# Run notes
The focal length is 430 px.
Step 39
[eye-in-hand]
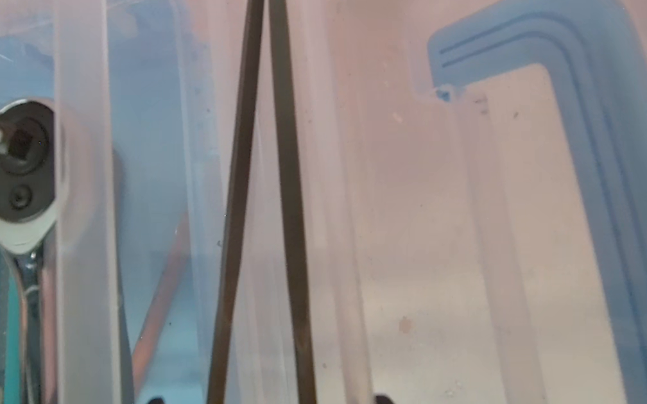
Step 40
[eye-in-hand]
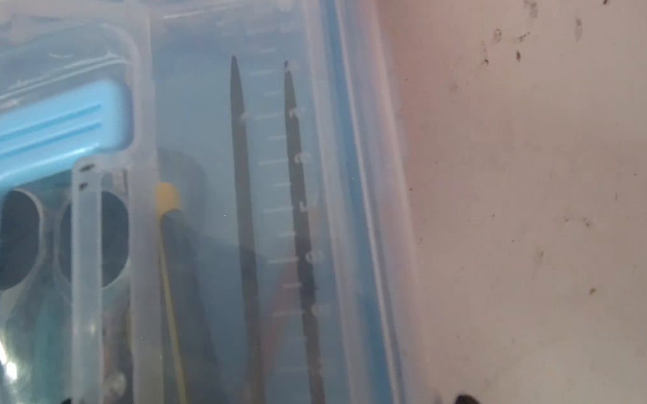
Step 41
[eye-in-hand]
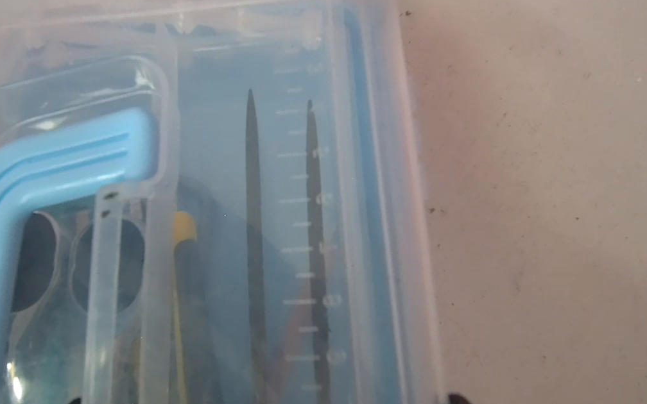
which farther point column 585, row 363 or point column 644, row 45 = point column 644, row 45
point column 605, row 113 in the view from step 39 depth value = 9.2 inches
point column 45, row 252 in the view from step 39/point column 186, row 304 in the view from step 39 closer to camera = point column 45, row 252 in the view from step 39
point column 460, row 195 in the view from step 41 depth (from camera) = 9.0 inches
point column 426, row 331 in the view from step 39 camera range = 9.1 inches
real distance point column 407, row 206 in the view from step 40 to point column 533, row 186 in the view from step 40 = 2.4 inches
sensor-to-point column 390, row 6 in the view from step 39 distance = 9.8 inches
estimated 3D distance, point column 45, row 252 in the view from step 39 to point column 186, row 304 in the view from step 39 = 5.8 inches
